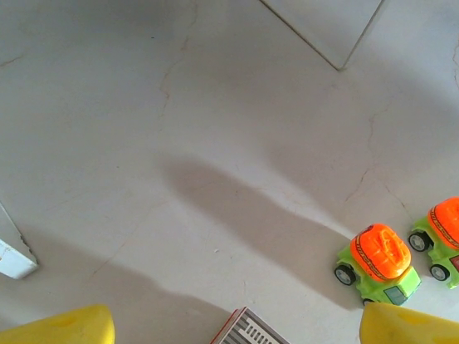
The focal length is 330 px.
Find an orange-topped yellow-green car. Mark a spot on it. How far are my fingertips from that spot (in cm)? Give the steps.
Where the fingertips would meet: at (236, 320), depth ~ 9.4 cm
Orange-topped yellow-green car: at (375, 261), depth ~ 17.4 cm
Forward = object depth - fingertip depth = 17.4 - 9.4 = 8.0 cm
Right of the fingertips ~ 7.6 cm
Down from the fingertips ~ -0.1 cm
Distance = sqrt(forward**2 + right**2 + down**2) = sqrt(8.0**2 + 7.6**2 + (-0.1)**2) = 11.0 cm
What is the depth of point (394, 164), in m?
0.250
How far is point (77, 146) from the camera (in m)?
0.211
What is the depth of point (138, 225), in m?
0.195
